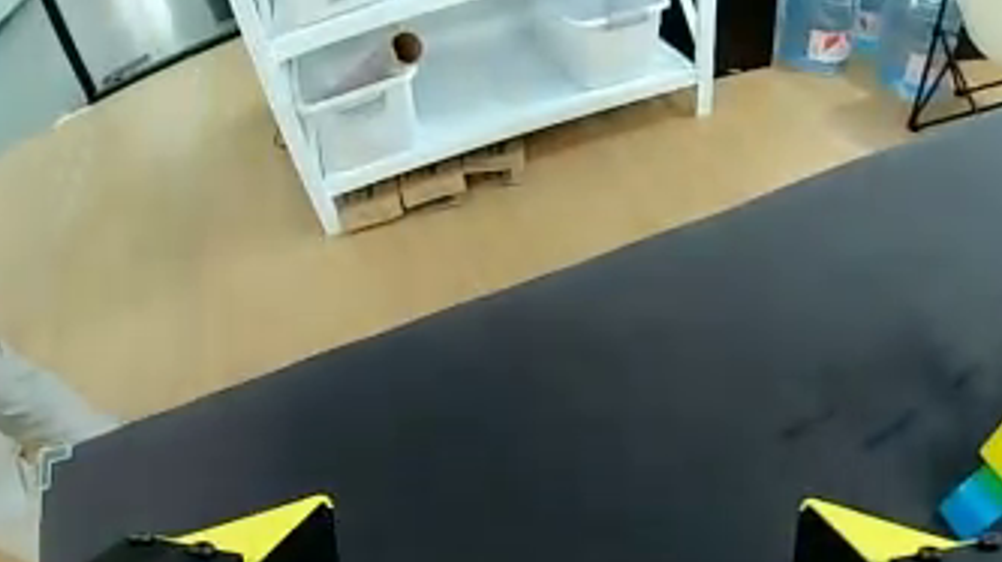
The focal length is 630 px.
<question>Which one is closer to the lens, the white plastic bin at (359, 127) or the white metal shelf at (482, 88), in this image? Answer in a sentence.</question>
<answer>The nearer to the camera, of the white plastic bin at (359, 127) and the white metal shelf at (482, 88), is the white plastic bin.</answer>
